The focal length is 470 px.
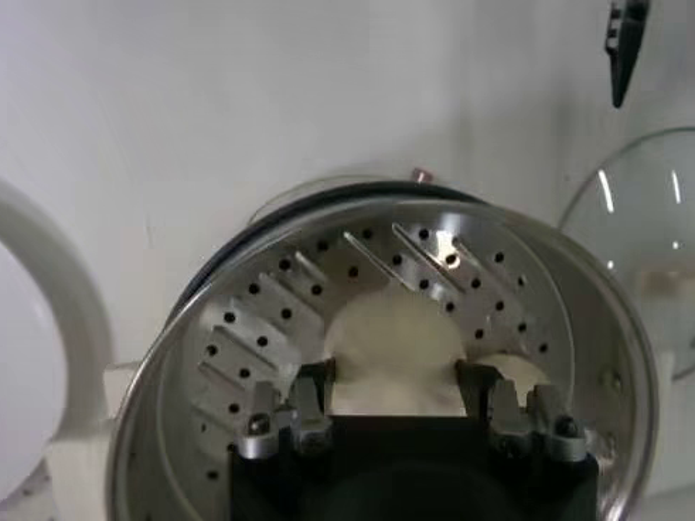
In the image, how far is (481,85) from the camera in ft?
1.377

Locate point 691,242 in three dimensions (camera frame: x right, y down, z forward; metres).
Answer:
(0.381, -0.020, 0.495)

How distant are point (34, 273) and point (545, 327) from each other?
0.399 m

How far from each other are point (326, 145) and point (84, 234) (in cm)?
21.2

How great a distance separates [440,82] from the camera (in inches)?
16.26

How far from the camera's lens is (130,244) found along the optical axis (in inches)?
15.79

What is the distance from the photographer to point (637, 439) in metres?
0.271

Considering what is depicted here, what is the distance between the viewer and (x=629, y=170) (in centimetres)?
46.3

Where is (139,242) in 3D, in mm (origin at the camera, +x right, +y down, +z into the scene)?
(-173, -15, 402)

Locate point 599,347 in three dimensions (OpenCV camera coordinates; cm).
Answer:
(16.4, 5.6, 29.4)

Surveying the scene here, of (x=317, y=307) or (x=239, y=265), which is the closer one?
(x=239, y=265)

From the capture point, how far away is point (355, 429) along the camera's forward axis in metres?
0.160

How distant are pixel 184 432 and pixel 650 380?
0.890 ft

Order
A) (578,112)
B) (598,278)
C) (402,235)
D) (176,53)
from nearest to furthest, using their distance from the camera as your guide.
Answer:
(598,278), (402,235), (176,53), (578,112)

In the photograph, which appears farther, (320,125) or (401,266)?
(320,125)

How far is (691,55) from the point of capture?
445 mm

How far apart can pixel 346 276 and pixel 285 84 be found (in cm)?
19.6

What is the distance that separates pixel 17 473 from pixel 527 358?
1.420 ft

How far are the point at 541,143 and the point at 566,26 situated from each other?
10.6cm

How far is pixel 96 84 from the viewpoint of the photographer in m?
0.370

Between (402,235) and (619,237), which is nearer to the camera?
(402,235)

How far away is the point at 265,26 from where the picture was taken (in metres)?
0.380

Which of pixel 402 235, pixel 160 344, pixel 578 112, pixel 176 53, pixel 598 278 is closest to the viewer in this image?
pixel 160 344
